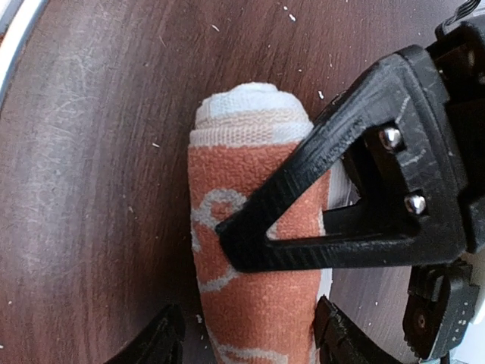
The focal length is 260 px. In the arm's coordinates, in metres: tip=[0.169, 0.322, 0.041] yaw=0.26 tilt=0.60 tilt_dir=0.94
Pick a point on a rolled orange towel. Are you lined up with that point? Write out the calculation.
Rolled orange towel: at (254, 304)
Spot straight below the gripper: (250, 318)
Offset right in the image ≈ -0.004 m
Offset up in the image ≈ 0.013 m
Image right, in the arm's axes = (cos(yaw), sin(yaw)) = (cos(0.26), sin(0.26)) = (0.966, 0.257)
Image up, in the arm's axes = (-sin(yaw), cos(yaw)) = (-0.257, 0.966)
Move = offset right · image right + offset up · image up = -0.004 · (0.966, 0.257) + 0.013 · (-0.257, 0.966) = (-0.007, 0.012) m
New position = tip + move = (0.169, 0.322) + (-0.007, 0.012) = (0.162, 0.334) m
Distance to move = √((-0.007)² + 0.012²) = 0.014 m
Lined up (within 0.02 m)? 0.014 < 0.02, so yes
